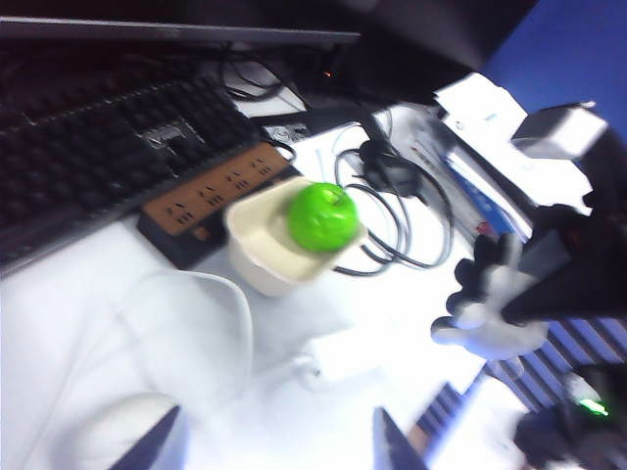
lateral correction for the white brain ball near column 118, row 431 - left
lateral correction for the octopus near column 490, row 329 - right
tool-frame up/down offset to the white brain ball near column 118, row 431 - down: 17.3 cm
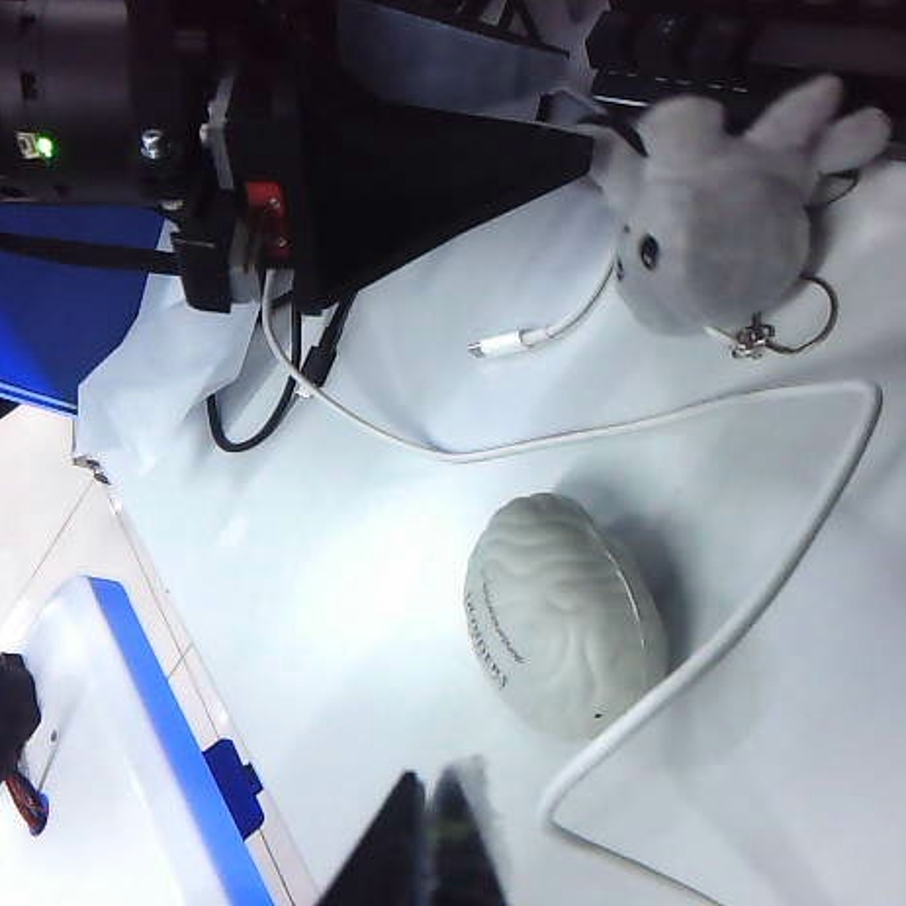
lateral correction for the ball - right
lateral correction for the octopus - right
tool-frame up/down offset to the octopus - up: 0.8 cm
